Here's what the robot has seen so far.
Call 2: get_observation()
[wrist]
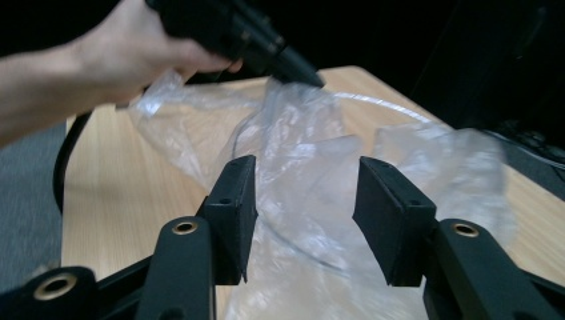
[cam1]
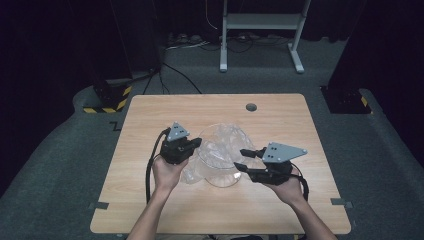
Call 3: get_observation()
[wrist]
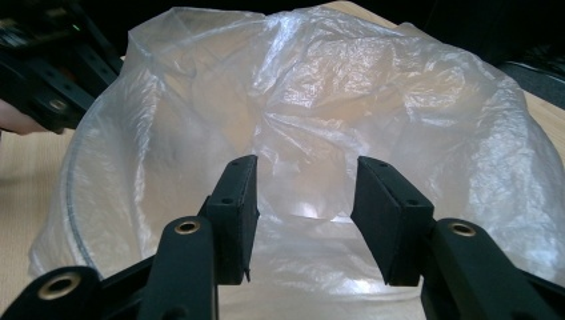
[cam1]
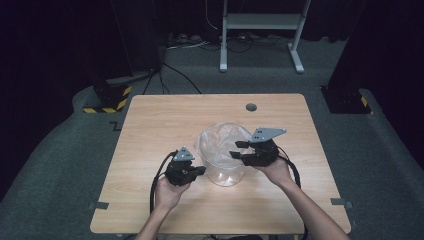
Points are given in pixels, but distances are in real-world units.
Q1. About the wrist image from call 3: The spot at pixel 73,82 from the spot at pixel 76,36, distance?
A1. Looks like 2.8 cm.

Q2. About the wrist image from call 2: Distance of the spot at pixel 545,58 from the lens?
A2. Around 141.4 cm.

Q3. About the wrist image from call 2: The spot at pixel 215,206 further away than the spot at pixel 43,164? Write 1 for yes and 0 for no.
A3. 0

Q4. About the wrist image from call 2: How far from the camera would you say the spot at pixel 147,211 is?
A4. Close to 32.6 cm.

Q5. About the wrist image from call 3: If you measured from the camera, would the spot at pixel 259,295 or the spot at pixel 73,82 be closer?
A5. The spot at pixel 73,82 sits closer.

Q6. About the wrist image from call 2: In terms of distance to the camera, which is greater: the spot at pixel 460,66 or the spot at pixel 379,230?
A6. The spot at pixel 460,66, I'd say.

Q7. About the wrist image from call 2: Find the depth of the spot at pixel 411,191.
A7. It's roughly 7.8 cm from the lens.

